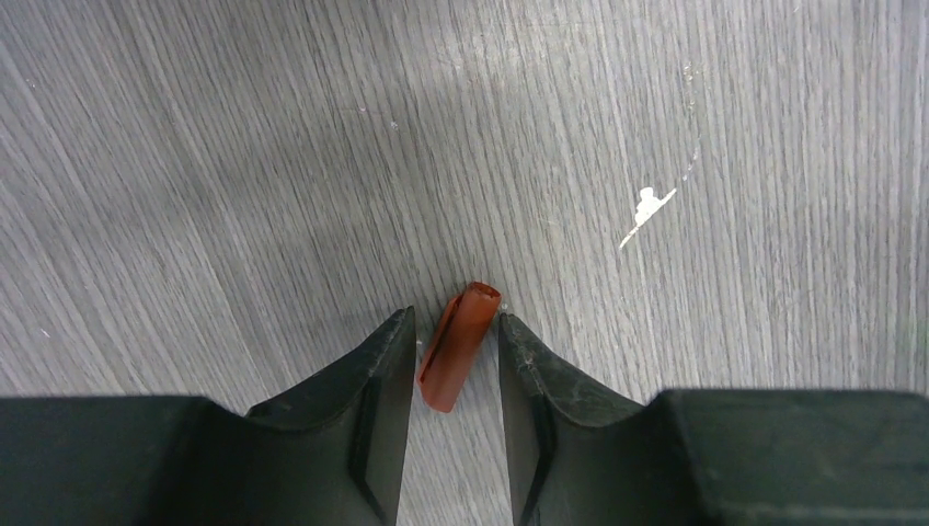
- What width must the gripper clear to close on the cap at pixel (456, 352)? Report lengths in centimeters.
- 1.5 cm
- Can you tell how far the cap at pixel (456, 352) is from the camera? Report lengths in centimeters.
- 14.8 cm
